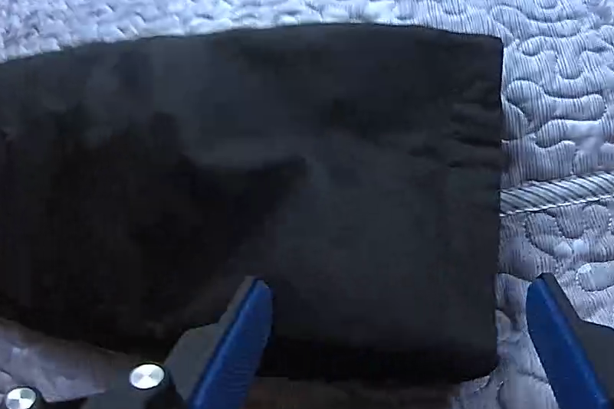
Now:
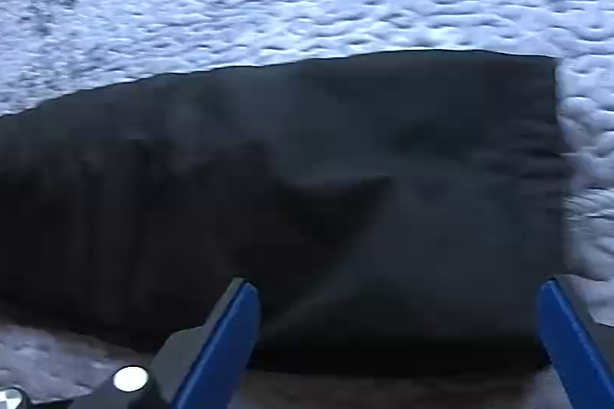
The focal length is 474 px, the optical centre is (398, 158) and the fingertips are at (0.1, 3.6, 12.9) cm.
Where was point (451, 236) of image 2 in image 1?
[369, 227]
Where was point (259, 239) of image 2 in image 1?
[162, 221]
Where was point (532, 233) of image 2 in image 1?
[459, 227]
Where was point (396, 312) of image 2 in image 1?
[305, 308]
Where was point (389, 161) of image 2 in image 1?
[305, 142]
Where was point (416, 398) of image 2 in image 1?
[330, 404]
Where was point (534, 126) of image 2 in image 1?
[468, 110]
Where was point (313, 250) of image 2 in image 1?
[218, 237]
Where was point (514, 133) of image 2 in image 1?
[446, 117]
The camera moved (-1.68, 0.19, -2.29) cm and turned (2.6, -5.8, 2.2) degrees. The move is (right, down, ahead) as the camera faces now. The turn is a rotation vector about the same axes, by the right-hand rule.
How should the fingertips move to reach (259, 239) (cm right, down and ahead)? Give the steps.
Match in image 1: (162, 221)
Lens distortion: too large to triangulate
Depth: about 24.8 cm
Right of the camera: about -7.6 cm
Down from the camera: about 4.4 cm
Offset = (right, down, depth) - fingertips = (-7.6, 4.4, 24.8) - (0.1, 3.6, 12.9) = (-7.7, 0.8, 11.9) cm
Between the fingers? no
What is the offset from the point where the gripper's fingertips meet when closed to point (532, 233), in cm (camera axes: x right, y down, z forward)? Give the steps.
Match in image 1: (459, 227)
Lens distortion: too large to triangulate
Depth: about 22.6 cm
Right of the camera: about 6.6 cm
Down from the camera: about 3.7 cm
Offset = (right, down, depth) - fingertips = (6.6, 3.7, 22.6) - (0.1, 3.6, 12.9) = (6.5, 0.1, 9.7) cm
Between the fingers? no
